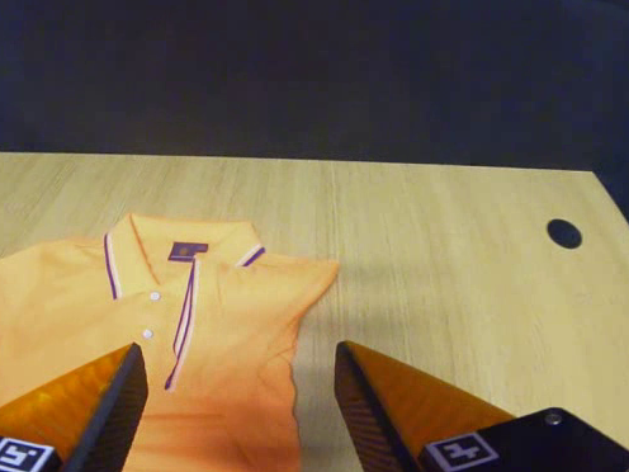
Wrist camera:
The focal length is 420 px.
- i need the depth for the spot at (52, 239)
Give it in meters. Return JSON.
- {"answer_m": 0.40}
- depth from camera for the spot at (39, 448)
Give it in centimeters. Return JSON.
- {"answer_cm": 7}
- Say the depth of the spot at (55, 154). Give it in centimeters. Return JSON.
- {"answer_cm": 52}
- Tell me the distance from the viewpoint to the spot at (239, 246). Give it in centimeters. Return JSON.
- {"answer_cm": 42}
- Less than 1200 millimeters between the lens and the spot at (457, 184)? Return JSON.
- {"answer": true}
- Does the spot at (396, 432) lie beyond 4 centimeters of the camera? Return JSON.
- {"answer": true}
